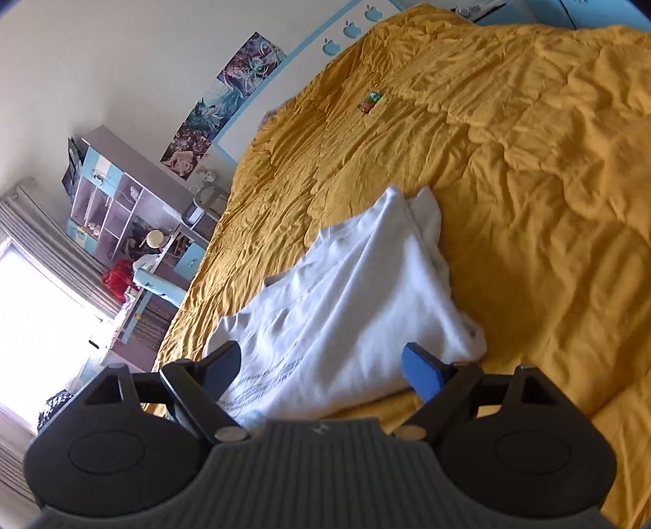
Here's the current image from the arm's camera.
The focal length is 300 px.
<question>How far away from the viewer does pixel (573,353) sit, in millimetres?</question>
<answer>120 millimetres</answer>
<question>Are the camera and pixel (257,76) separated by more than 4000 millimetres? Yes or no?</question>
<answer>no</answer>
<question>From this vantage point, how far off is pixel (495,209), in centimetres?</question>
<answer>24.5 centimetres</answer>
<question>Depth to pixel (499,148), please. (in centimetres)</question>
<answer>28.4 centimetres</answer>
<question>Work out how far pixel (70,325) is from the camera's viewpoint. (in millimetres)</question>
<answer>2156 millimetres</answer>
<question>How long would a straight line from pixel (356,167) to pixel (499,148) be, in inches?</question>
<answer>12.8 inches</answer>
